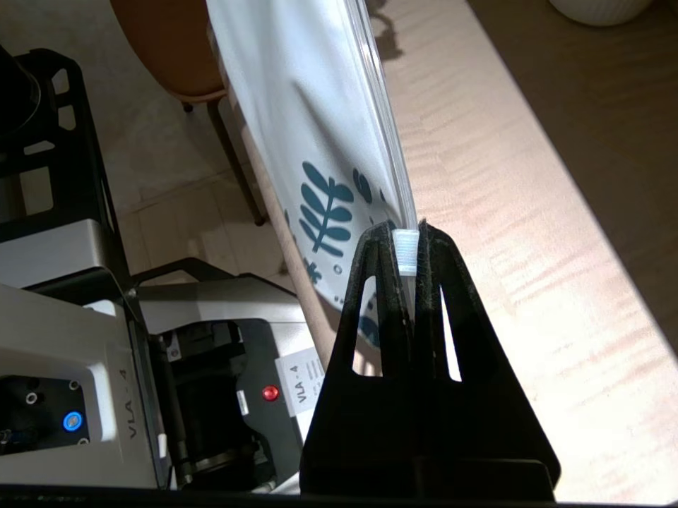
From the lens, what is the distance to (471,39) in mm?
361

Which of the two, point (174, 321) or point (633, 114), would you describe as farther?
point (174, 321)

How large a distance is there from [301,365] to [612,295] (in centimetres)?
61.1

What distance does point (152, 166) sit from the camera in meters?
1.308

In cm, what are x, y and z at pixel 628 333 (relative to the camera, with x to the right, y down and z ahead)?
(18.9, 5.2, 28.2)

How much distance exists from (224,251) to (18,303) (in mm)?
889

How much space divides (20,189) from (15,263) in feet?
0.298

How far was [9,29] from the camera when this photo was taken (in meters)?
1.540

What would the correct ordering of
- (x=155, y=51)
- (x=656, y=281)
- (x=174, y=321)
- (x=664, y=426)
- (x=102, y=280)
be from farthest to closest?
(x=174, y=321), (x=155, y=51), (x=102, y=280), (x=656, y=281), (x=664, y=426)

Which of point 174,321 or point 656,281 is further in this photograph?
point 174,321

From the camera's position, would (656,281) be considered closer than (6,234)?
Yes

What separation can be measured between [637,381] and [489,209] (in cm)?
14.6

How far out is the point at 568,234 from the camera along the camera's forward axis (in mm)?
306

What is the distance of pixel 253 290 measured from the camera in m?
0.875

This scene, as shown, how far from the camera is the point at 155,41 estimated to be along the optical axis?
2.578ft

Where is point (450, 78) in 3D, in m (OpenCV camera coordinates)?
(0.089, -0.138, 0.352)

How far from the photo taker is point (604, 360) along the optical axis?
0.915 ft

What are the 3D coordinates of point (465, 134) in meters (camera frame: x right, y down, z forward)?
(0.095, -0.090, 0.337)

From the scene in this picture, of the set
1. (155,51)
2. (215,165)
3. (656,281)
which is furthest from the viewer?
(215,165)

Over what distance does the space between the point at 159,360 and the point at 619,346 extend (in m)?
0.448

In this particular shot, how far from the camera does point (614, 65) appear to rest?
0.343m

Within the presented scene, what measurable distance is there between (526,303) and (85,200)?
0.434 meters

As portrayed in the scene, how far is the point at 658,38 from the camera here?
34.7cm
